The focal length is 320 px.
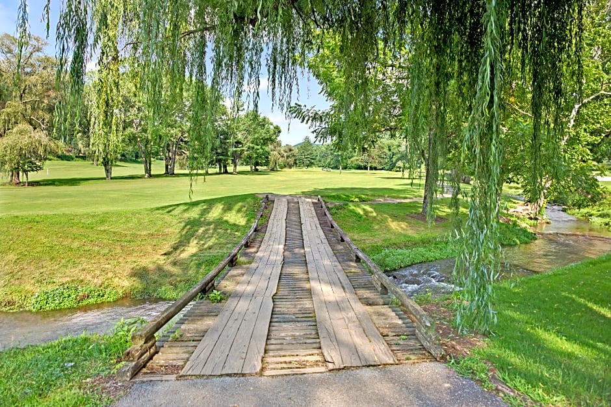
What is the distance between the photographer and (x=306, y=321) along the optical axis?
406 centimetres

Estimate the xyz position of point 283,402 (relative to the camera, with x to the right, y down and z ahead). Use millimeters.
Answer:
(-179, 1587, 2520)

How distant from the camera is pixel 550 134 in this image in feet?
9.39

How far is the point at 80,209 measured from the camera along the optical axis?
14.1 m

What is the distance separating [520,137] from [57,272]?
49.3ft

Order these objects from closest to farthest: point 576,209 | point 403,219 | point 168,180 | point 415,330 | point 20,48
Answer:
point 20,48
point 415,330
point 403,219
point 576,209
point 168,180

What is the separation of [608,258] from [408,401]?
988cm

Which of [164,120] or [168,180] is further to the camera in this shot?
[168,180]

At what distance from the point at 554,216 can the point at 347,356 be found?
23.3 m

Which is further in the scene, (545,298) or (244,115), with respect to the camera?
(545,298)

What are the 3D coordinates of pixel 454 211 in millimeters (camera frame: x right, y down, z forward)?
(1222, 64, 2598)

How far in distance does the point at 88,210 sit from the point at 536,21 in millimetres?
16080

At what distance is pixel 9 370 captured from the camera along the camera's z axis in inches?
130

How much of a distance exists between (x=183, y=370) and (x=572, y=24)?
458cm

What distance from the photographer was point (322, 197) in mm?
17953

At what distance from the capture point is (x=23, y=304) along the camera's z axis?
25.5ft

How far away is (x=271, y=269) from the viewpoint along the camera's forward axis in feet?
21.0

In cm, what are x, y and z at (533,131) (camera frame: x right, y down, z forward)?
(199, -63, 275)

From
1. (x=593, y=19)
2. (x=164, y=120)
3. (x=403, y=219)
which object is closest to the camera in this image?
(x=164, y=120)

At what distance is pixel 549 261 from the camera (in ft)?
34.2

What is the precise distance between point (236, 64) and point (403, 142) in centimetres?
197

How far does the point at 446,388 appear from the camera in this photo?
2662mm

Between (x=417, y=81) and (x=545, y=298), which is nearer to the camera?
(x=417, y=81)
